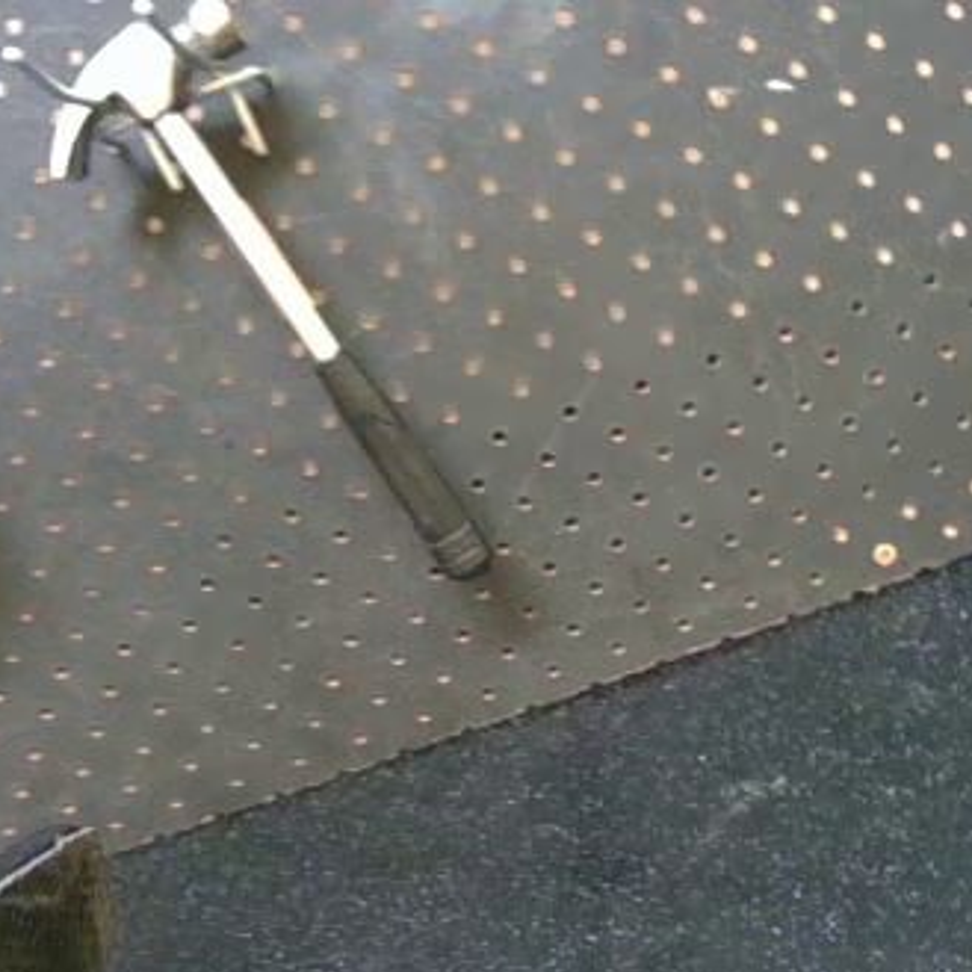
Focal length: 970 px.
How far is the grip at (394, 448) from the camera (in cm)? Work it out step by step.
True size ≈ 8.8 cm
Endpoints: (337, 359), (476, 575)
Size in the image = √((476 - 337)² + (575 - 359)²) = 257 px
Depth = focal length · true size / size in the image = 970 · 8.8 / 257 = 33.2 cm
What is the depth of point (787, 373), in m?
0.332
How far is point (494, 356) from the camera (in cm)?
32.5
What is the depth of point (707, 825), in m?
0.295
